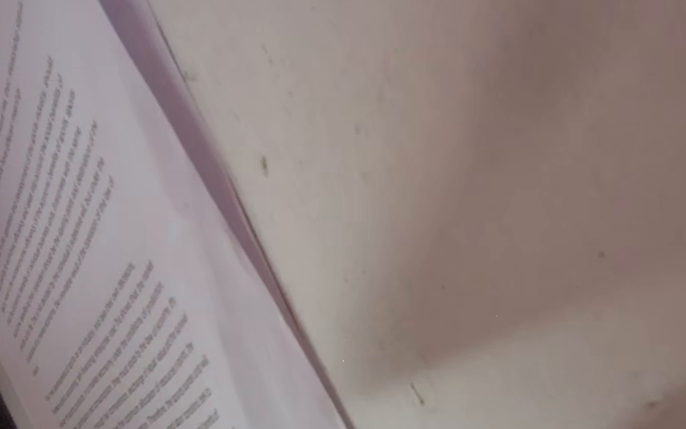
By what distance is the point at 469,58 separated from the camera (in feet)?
0.290

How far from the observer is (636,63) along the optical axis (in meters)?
0.072

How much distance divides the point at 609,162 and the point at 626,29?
1.6 cm

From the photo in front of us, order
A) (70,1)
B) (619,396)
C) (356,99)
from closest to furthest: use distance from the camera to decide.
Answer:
(619,396) < (356,99) < (70,1)

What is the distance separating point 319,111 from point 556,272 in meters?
0.055

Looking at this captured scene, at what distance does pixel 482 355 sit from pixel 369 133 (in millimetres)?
45

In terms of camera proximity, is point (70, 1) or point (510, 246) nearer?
point (510, 246)

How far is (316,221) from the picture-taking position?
11.5 cm

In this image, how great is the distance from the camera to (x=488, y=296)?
91 millimetres

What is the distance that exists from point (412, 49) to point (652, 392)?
66mm

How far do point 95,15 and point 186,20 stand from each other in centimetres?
3.8

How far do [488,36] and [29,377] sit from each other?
10.01 inches

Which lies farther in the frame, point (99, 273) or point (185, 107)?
point (99, 273)

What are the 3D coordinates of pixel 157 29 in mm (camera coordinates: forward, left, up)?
(139, 44, 40)

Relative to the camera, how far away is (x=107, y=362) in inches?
7.57

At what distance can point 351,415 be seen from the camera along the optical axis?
4.66 inches

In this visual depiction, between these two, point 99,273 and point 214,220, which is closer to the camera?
point 214,220

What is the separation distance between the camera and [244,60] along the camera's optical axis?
0.399ft

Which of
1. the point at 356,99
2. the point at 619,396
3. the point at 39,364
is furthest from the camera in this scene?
the point at 39,364

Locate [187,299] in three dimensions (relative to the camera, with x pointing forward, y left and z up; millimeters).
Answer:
(151, 44, -24)

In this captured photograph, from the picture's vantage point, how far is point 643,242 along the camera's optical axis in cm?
7.4

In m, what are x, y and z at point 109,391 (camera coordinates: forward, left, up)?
(0.197, 0.088, -0.064)

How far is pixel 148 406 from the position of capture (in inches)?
7.08
